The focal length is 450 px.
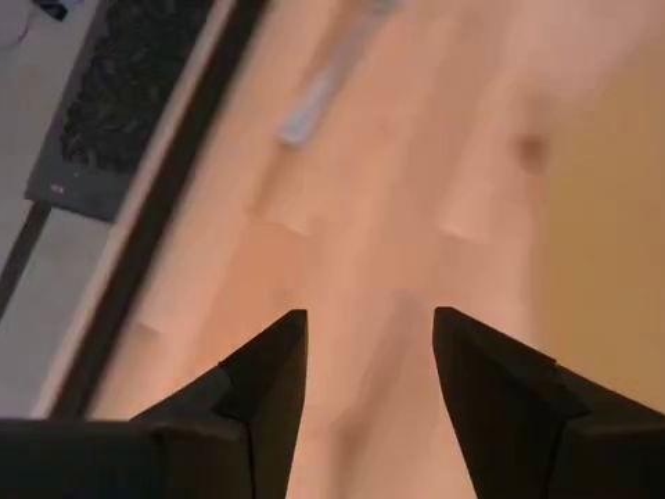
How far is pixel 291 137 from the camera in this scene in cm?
32.5

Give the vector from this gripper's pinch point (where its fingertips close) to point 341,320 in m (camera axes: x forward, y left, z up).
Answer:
(0.184, 0.004, -0.027)

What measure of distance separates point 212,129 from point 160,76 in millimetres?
352

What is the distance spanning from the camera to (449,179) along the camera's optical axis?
0.30m

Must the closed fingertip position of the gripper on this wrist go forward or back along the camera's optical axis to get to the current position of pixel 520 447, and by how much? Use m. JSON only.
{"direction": "back", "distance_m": 0.041}

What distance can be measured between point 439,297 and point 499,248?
4.8 centimetres

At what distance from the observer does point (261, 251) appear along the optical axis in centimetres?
31.4

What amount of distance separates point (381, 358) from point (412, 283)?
0.05 m

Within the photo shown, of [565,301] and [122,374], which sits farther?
[122,374]

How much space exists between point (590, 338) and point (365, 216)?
15.5 cm

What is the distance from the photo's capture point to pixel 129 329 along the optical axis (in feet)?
1.06

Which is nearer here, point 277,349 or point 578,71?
point 277,349

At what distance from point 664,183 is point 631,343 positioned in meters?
0.10

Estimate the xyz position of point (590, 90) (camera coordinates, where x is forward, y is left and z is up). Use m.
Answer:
(0.289, -0.167, 0.103)

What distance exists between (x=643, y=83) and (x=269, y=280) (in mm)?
273

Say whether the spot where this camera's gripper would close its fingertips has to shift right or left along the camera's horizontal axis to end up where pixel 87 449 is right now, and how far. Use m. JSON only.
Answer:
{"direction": "left", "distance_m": 0.029}

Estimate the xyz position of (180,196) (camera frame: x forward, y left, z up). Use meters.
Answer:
(0.333, 0.113, 0.040)

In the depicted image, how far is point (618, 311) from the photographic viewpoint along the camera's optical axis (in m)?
0.26

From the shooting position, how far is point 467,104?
0.30 m

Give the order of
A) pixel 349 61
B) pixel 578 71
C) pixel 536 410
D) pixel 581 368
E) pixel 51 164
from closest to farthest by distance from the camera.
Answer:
pixel 536 410, pixel 581 368, pixel 578 71, pixel 349 61, pixel 51 164

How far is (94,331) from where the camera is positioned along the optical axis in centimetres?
31.5

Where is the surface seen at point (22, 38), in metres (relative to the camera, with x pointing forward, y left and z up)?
(1.479, 1.029, 0.702)

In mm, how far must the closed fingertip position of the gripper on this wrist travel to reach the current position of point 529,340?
196

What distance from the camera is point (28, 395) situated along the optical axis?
1219 millimetres

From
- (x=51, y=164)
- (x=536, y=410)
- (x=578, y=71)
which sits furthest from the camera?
(x=51, y=164)

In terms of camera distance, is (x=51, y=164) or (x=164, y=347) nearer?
(x=164, y=347)

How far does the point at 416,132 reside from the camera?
1.010ft
